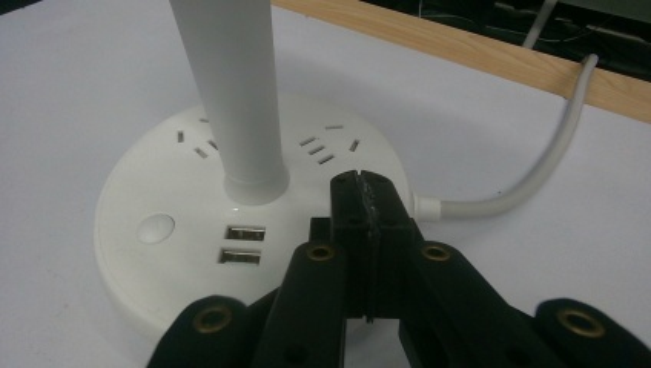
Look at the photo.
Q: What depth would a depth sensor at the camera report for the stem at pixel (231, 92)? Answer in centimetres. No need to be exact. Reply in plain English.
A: From the look of it, the stem at pixel (231, 92) is 9 centimetres from the camera.
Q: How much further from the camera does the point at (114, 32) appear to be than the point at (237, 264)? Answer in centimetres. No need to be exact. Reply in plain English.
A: How much farther the point at (114, 32) is than the point at (237, 264) from the camera: 15 centimetres.
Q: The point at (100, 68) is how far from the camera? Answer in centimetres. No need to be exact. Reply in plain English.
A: Relative to the camera, the point at (100, 68) sits at a depth of 22 centimetres.
